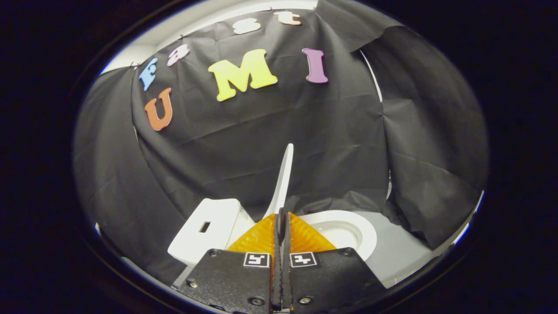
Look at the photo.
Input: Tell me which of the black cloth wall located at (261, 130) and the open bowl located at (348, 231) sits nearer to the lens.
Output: From the camera's viewpoint, the closer of the black cloth wall located at (261, 130) and the open bowl located at (348, 231) is the open bowl.
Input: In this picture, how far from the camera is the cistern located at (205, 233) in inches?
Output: From the viewpoint of this photo, the cistern located at (205, 233) is 13 inches away.
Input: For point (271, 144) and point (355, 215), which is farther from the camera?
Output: As for point (271, 144) and point (355, 215), the farther away is point (271, 144).
